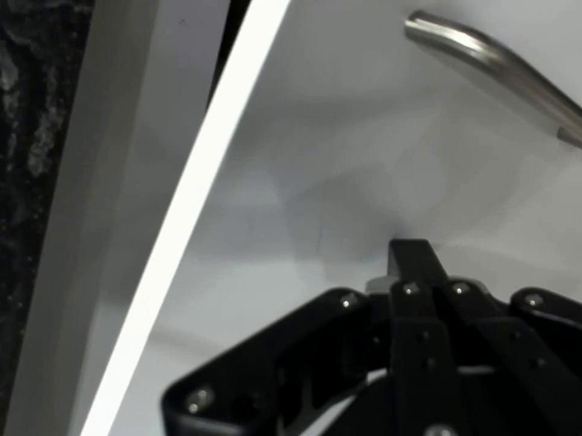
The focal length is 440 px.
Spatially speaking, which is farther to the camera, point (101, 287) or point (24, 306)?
point (101, 287)

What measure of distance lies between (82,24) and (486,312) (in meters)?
0.21

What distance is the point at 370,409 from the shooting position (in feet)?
0.28

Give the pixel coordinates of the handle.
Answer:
[518, 84]

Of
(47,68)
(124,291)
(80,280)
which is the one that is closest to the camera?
(47,68)

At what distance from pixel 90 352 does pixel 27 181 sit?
0.325ft

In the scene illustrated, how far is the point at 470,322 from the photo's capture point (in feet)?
0.34

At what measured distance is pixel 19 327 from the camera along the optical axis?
0.22 m

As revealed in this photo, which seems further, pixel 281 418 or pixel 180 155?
pixel 180 155

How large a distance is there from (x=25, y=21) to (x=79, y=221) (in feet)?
0.30

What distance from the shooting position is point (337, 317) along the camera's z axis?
0.366 ft

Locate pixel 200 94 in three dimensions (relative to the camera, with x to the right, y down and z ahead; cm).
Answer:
(-5.4, -7.5, 27.8)

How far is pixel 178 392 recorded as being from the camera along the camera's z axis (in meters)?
0.09

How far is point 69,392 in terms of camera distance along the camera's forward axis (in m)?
0.24

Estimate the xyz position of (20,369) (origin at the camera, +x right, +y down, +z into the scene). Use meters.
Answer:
(-0.127, 0.072, 0.220)

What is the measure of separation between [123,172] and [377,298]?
6.61 inches

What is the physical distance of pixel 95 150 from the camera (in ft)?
0.75

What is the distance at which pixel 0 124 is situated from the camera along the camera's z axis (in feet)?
0.66
